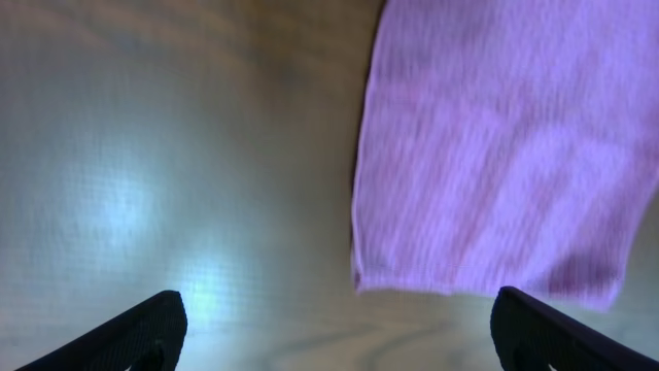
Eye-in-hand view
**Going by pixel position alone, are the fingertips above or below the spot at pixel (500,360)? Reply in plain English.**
In the 2D image, the fingertips are above the spot at pixel (500,360).

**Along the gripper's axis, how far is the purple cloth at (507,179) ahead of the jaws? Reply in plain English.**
The approach-axis offset between the TCP and the purple cloth at (507,179) is 177 mm.

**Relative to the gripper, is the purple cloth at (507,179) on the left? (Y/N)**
N

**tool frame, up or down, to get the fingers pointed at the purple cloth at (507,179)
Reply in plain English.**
In gripper coordinates, pointing straight at the purple cloth at (507,179) requires the gripper to move down.

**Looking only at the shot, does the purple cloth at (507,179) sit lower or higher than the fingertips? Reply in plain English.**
The purple cloth at (507,179) is higher in the shot.

